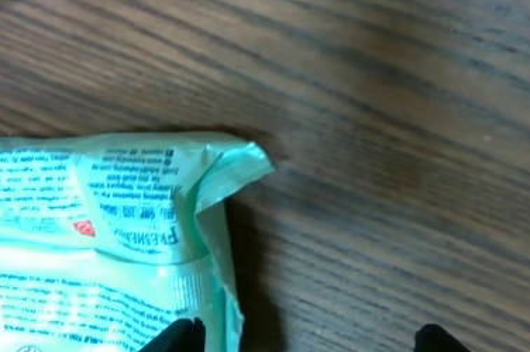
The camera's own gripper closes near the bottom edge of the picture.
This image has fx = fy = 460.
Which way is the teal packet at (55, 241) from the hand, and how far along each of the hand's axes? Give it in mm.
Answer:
Left by 67 mm, up by 7 mm, forward by 29 mm.
